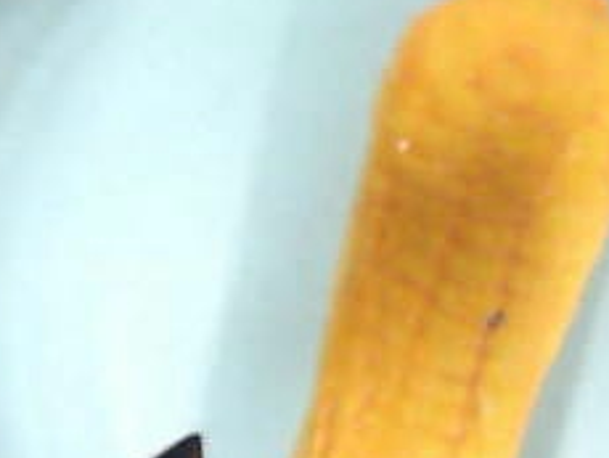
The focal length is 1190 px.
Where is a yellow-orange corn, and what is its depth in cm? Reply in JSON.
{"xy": [509, 131], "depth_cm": 16.2}
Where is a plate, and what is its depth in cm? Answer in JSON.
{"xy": [62, 191], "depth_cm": 19.8}
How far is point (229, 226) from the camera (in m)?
0.199
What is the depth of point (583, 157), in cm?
16.3
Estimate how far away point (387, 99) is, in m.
0.168
